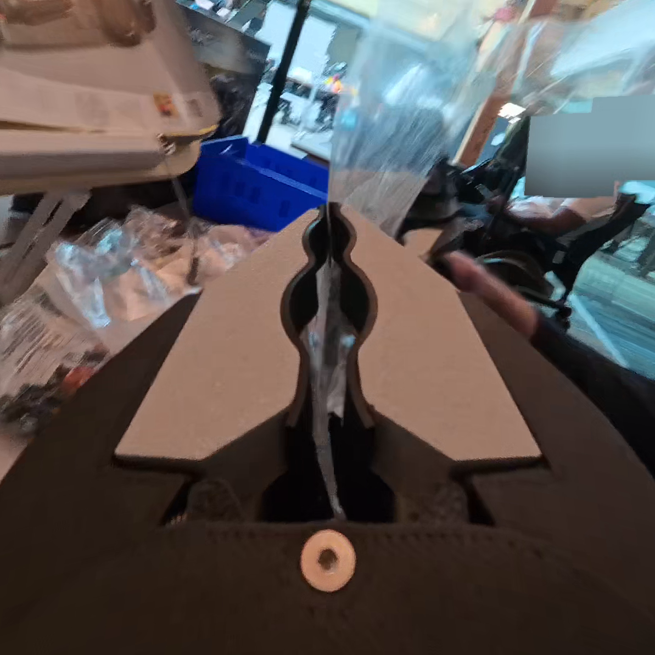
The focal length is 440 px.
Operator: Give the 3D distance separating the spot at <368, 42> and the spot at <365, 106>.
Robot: 0.020 m
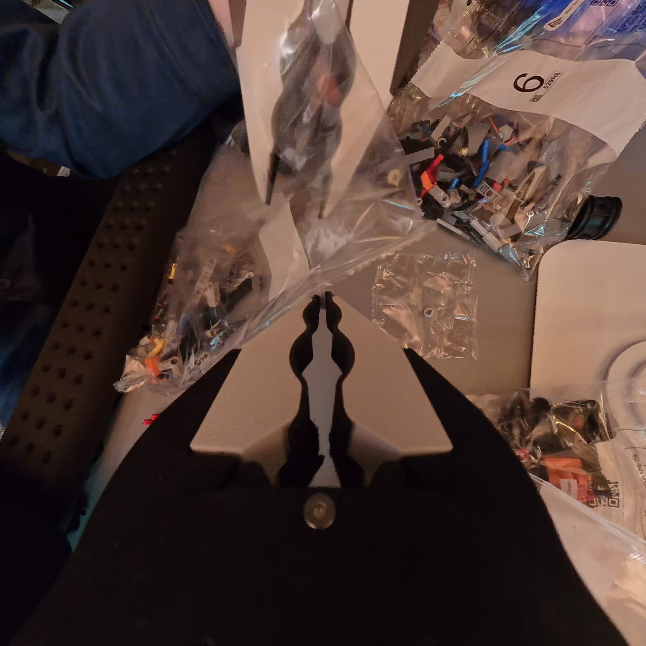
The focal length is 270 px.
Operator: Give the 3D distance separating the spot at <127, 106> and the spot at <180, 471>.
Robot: 0.336 m
